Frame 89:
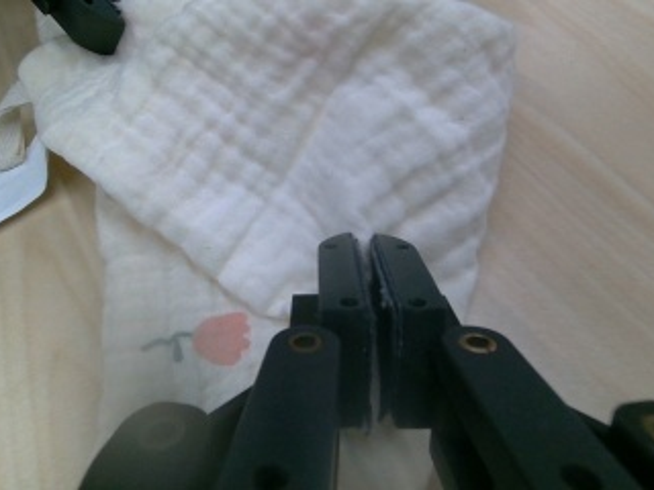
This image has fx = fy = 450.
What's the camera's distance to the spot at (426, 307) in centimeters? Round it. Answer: 7
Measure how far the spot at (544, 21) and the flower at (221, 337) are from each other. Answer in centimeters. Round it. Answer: 16
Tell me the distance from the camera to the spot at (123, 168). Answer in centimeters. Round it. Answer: 11
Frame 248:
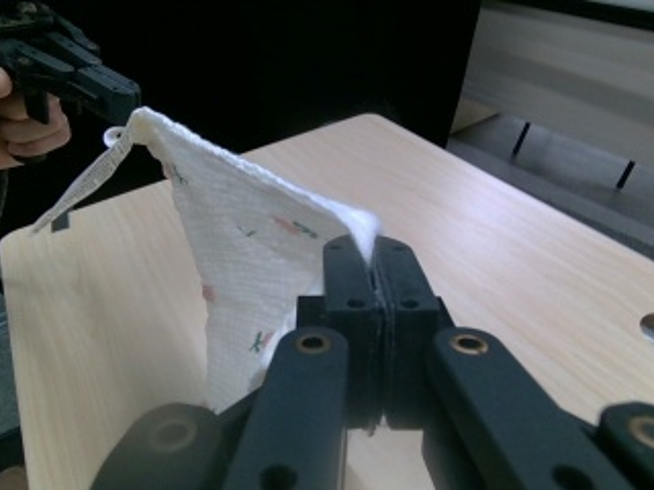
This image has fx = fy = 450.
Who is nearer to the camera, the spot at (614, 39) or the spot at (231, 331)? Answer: spot at (231, 331)
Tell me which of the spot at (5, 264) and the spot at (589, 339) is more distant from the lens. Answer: spot at (5, 264)
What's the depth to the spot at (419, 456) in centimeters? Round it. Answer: 33
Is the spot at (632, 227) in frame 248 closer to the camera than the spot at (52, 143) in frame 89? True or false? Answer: false
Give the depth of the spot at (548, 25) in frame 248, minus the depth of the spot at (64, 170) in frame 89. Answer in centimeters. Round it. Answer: 125
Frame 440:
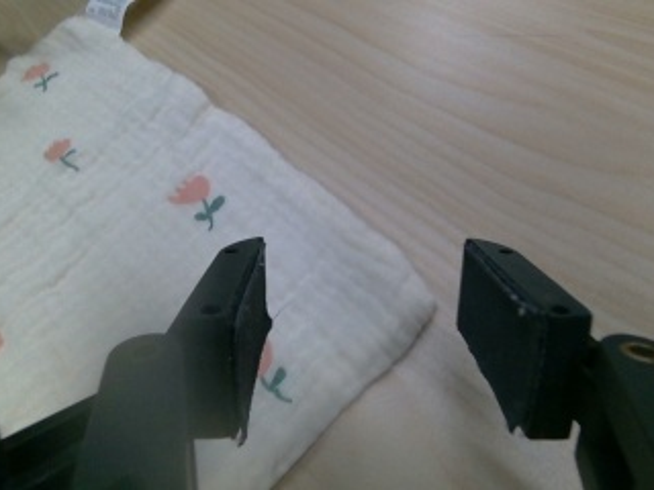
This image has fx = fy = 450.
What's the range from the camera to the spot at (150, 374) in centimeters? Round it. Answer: 6
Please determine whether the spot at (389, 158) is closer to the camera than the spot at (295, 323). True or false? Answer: false
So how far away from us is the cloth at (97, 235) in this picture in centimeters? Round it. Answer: 18
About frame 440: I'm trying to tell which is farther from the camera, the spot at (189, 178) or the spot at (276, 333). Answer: spot at (189, 178)
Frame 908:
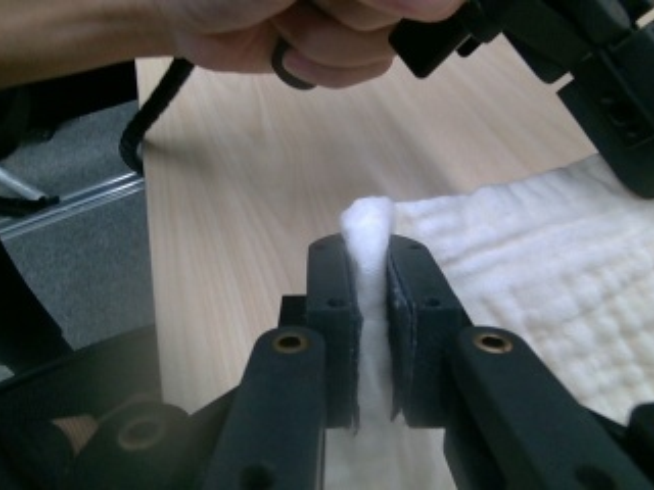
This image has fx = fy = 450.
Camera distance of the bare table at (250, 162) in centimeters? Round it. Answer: 26
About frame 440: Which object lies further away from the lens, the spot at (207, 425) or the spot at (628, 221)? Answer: spot at (628, 221)
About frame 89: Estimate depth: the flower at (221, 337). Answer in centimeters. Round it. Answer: 9
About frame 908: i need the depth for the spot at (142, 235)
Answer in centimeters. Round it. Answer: 113
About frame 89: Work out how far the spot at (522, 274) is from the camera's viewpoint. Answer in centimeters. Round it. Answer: 12
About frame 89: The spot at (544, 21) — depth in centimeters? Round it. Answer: 16
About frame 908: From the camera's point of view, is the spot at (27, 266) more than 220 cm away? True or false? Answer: false
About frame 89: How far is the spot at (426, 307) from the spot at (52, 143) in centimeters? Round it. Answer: 11
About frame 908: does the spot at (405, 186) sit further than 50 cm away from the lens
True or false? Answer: false
